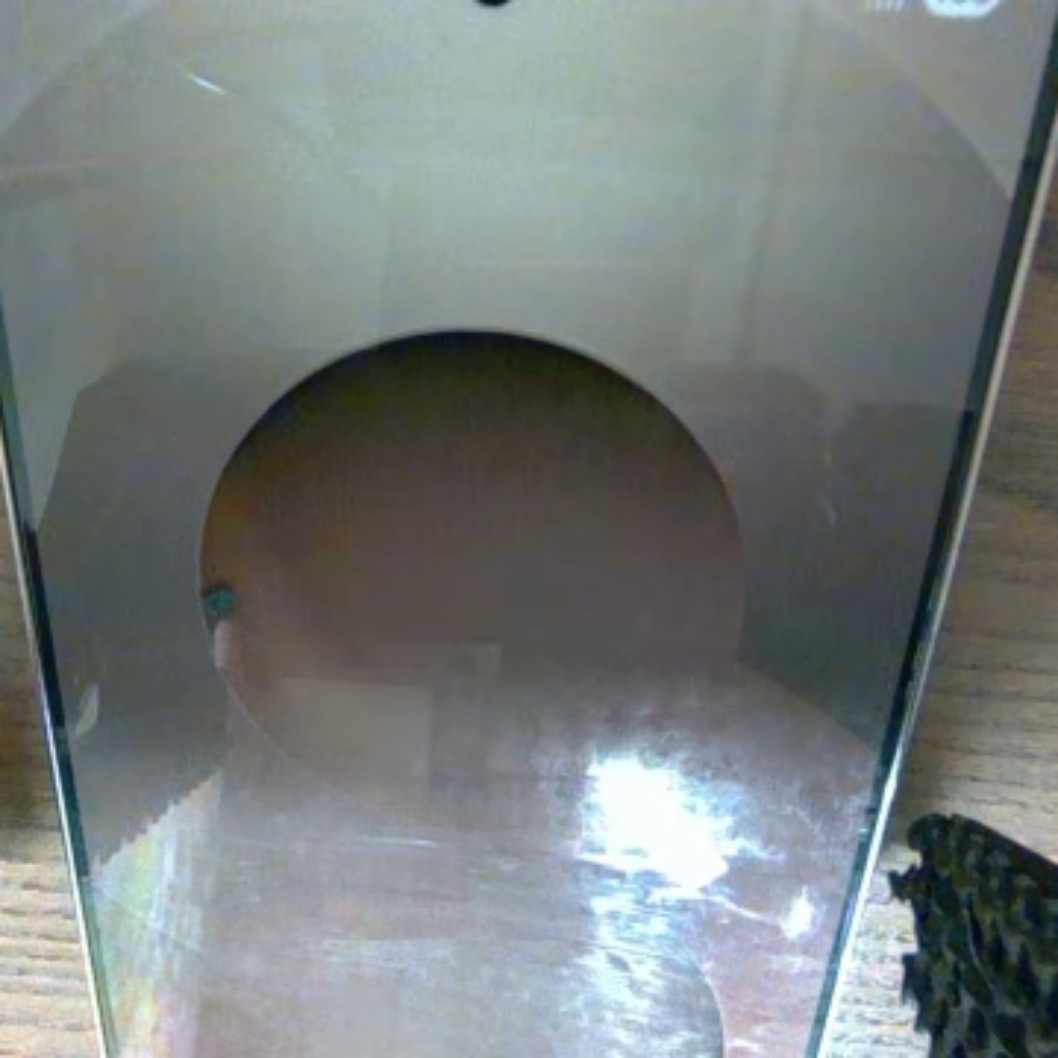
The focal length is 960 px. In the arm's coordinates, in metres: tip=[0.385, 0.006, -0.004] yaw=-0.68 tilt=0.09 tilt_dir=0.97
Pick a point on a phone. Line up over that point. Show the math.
Phone: pixel (486, 559)
Spot straight below the gripper: (454, 853)
Offset right in the picture: about 0.002 m
Offset up in the picture: about 0.032 m
Picture right, in the arm's axes = (cos(yaw), sin(yaw)) = (cos(-0.68), sin(-0.68)) = (0.778, -0.629)
Picture up, in the arm's axes = (-sin(yaw), cos(yaw)) = (0.629, 0.778)
Move = offset right * picture right + offset up * picture up = 0.002 * (0.778, -0.629) + 0.032 * (0.629, 0.778) = (0.022, 0.024) m
Goal = tip + move = (0.385, 0.006) + (0.022, 0.024) = (0.407, 0.030) m
Length of the move = sqrt(0.022^2 + 0.024^2) = 0.033 m
Lined up before moving (within 0.02 m)? 0.033 >= 0.02, so no
